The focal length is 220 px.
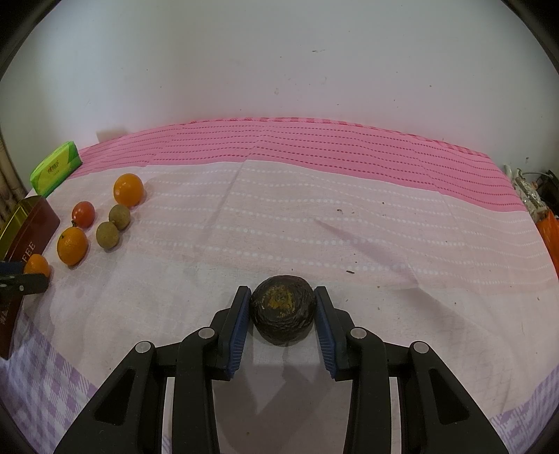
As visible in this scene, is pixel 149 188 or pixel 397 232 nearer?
pixel 397 232

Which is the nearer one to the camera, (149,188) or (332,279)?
(332,279)

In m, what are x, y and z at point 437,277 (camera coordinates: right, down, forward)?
(0.122, 0.032, 0.133)

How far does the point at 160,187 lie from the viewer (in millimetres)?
204

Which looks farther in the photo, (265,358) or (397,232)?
(397,232)

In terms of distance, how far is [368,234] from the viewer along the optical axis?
0.160m

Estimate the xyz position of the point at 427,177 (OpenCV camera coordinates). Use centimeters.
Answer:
(18.5, -7.6, 22.0)

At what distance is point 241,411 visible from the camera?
8.4 cm

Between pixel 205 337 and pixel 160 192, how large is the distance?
181 mm

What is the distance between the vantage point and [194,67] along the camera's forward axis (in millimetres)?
253

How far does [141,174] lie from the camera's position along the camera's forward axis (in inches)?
8.87

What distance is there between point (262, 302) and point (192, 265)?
66 mm

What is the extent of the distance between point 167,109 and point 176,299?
0.368m

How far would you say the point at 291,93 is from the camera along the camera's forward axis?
11.25 inches

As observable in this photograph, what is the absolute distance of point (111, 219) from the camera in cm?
15.0

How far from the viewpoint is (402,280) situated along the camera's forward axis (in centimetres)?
13.4

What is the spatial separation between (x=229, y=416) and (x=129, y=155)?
369mm

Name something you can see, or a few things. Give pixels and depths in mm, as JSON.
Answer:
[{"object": "counter", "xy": [314, 226], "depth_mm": 166}]
